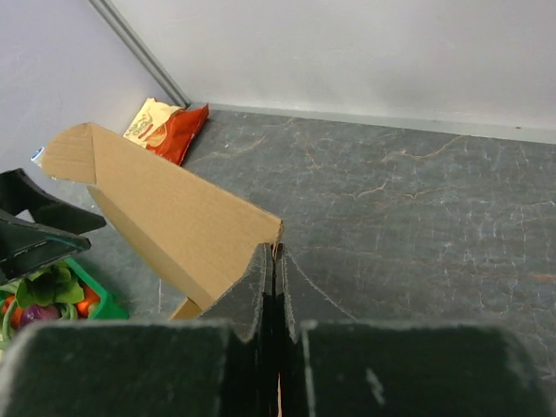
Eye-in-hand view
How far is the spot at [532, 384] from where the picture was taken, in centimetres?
3.1 centimetres

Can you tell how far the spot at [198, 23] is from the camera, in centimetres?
68.0 centimetres

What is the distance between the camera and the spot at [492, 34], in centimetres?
39.0 centimetres

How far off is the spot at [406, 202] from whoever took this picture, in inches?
18.0 inches

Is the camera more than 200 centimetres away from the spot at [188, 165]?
no

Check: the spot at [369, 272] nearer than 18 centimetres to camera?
no

